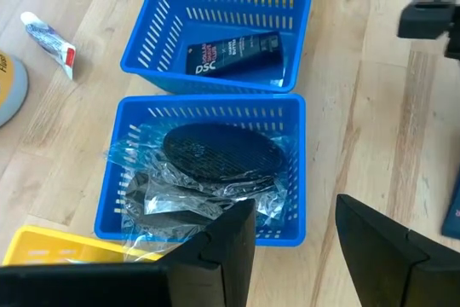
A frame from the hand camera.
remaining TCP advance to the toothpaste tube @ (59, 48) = 21.4 cm.
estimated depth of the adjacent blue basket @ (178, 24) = 29.7 cm.
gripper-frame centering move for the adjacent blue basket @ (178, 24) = Left by 10.9 cm / up by 8.9 cm.
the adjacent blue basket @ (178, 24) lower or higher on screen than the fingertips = Higher.
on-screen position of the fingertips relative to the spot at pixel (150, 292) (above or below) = Above.
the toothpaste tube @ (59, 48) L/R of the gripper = Left.
